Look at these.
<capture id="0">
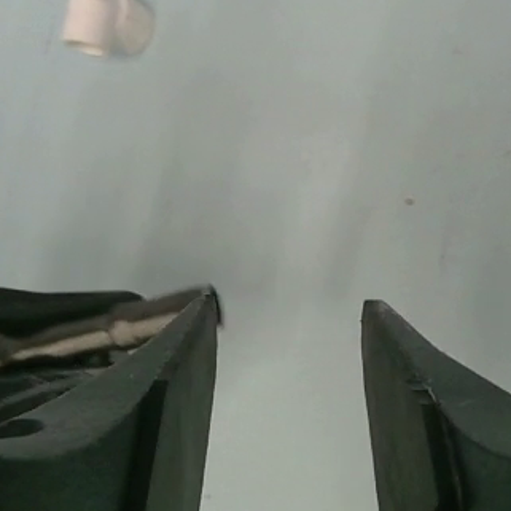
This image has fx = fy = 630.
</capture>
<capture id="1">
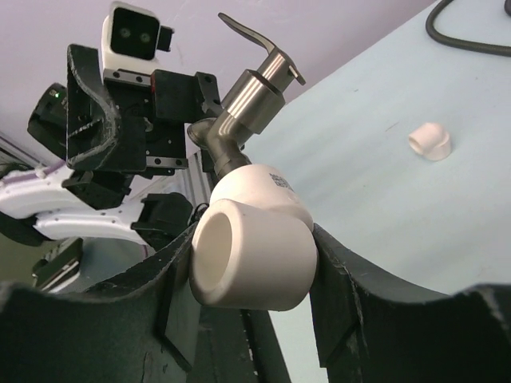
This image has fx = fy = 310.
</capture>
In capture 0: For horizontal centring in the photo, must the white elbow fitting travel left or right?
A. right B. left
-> A
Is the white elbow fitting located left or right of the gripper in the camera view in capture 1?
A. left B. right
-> B
